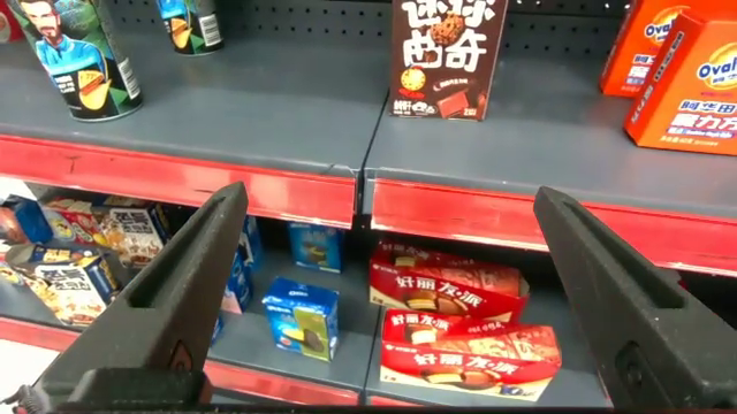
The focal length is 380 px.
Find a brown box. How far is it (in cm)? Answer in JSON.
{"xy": [446, 30], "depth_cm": 29.2}
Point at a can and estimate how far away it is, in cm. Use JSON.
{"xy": [67, 24], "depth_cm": 28.4}
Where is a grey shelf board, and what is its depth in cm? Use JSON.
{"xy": [548, 139], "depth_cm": 31.2}
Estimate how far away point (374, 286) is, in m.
0.632
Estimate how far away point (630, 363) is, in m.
0.078
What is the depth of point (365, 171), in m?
0.282
